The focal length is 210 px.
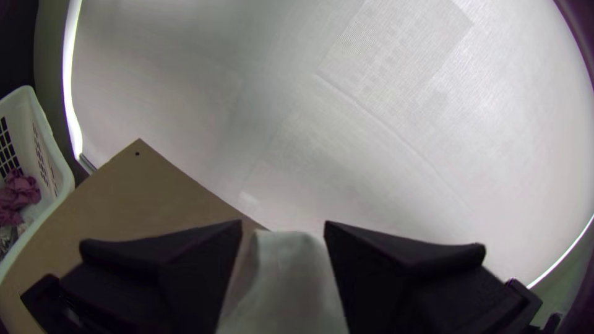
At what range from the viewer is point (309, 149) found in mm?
287

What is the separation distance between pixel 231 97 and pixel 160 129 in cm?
16.4

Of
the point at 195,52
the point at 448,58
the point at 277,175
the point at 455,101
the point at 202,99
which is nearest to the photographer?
the point at 448,58

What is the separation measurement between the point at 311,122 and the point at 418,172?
0.561ft

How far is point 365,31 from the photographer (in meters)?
0.181

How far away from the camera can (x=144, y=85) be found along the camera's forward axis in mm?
283

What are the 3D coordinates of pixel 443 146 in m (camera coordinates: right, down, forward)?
(0.220, -0.033, 0.229)

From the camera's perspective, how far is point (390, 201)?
0.301m

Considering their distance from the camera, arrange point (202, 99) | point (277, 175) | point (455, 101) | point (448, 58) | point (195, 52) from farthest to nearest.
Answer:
point (277, 175) > point (202, 99) > point (195, 52) > point (455, 101) > point (448, 58)

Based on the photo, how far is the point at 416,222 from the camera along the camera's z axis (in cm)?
31.2

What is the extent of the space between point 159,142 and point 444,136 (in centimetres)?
46.4

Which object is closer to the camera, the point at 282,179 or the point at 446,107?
the point at 446,107

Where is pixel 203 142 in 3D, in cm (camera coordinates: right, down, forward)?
(-12.5, -4.6, 32.5)

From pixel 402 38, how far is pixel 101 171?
0.414 metres

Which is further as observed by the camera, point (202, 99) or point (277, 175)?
point (277, 175)

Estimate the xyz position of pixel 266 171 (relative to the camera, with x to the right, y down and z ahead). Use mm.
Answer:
(-24, 0, 328)

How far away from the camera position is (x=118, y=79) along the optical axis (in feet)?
0.939

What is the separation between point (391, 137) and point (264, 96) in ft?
0.555

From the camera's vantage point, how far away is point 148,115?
0.319 metres

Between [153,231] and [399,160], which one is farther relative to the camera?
[399,160]

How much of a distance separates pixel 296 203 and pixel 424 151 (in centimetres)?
21.6

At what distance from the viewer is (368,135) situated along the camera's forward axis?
253mm

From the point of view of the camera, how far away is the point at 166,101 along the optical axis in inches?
11.59
